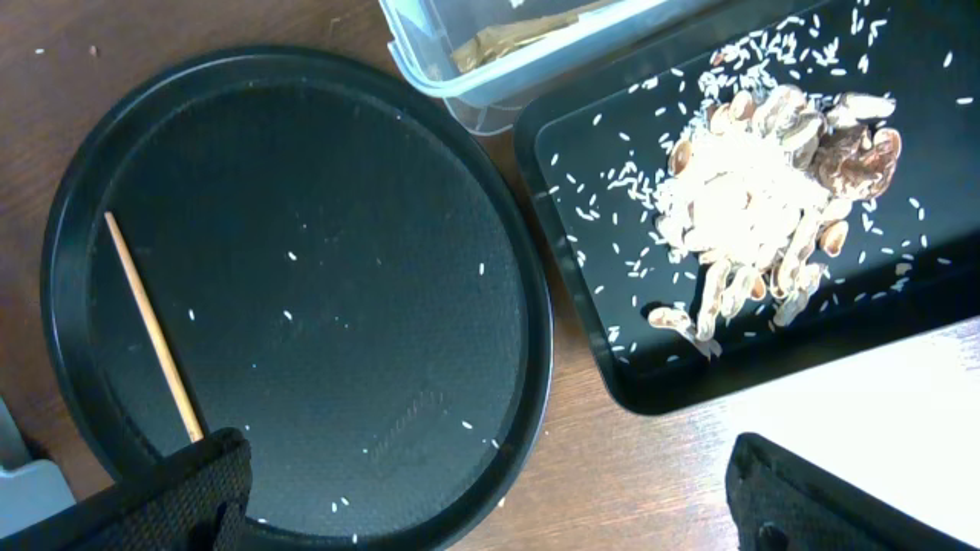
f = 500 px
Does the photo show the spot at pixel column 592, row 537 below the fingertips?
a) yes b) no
a
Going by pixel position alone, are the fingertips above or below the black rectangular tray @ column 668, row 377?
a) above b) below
b
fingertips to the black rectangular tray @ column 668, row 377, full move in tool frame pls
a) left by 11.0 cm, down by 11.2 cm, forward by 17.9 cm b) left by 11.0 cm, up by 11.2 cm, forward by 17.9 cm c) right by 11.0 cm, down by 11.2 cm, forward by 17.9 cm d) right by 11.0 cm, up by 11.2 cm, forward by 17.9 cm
c
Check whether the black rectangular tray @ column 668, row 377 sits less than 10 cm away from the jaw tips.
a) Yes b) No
b
